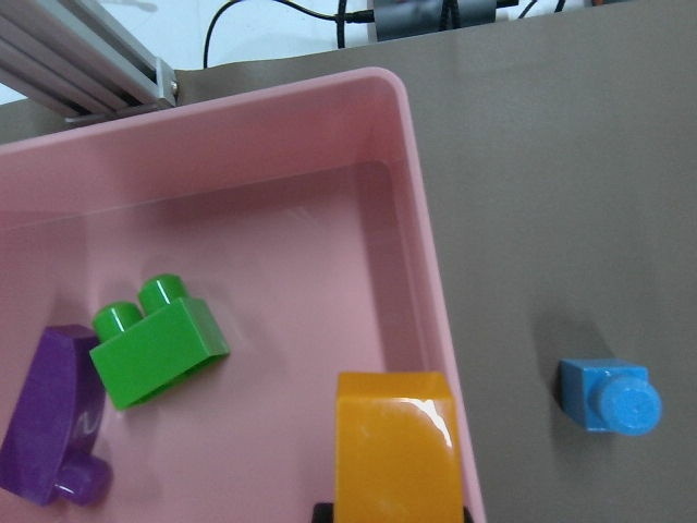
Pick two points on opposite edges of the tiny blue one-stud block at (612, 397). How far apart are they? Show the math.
Actual size ≈ 5.4 cm
Endpoints: (557, 397), (660, 397)
Size in pixels = 660 − 557 = 103 px
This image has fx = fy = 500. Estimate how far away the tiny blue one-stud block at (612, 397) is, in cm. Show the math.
Distance = focal length × actual size ÷ size in pixels = 500 × 5.4 ÷ 103 = 26.2 cm
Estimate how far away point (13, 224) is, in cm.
31.0
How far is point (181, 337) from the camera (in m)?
0.279
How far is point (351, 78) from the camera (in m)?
0.203
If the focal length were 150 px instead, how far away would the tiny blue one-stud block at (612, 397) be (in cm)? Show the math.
Distance = focal length × actual size ÷ size in pixels = 150 × 5.4 ÷ 103 = 7.9 cm
